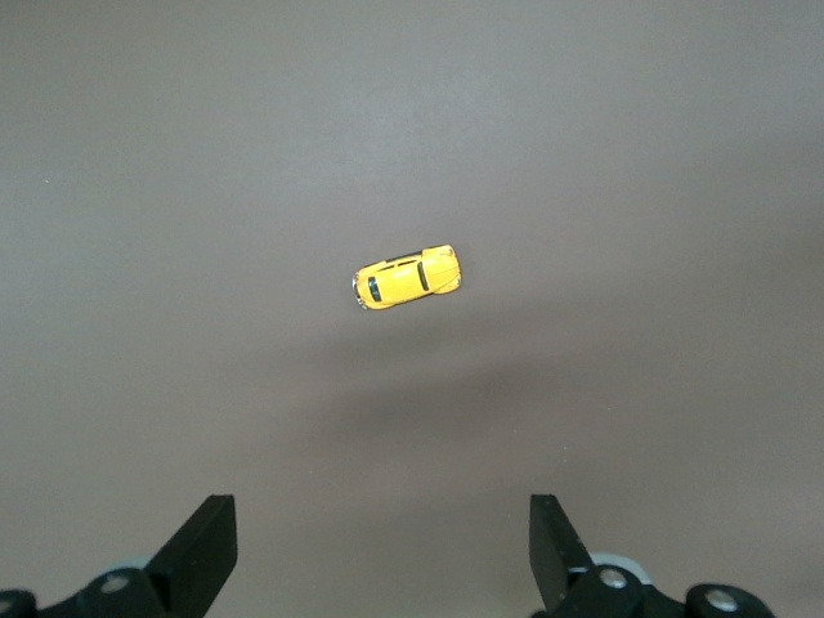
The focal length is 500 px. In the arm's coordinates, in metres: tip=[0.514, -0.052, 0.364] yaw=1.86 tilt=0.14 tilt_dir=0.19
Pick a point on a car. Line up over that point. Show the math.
Car: at (408, 276)
Where the gripper would land: (410, 298)
Gap right in the image: about -0.001 m
Gap up in the image: about 0.022 m
Image right, in the arm's axes = (cos(yaw), sin(yaw)) = (cos(1.86), sin(1.86)) = (-0.285, 0.958)
Image up, in the arm's axes = (-sin(yaw), cos(yaw)) = (-0.958, -0.285)
Move = gap right * image right + gap up * image up = -0.001 * (-0.285, 0.958) + 0.022 * (-0.958, -0.285) = (-0.021, -0.007) m
Target = tip + move = (0.514, -0.052) + (-0.021, -0.007) = (0.493, -0.059) m
Length of the move = sqrt((-0.021)^2 + (-0.007)^2) = 0.022 m
Lined up to begin with (within 0.02 m)? 0.022 >= 0.02, so no
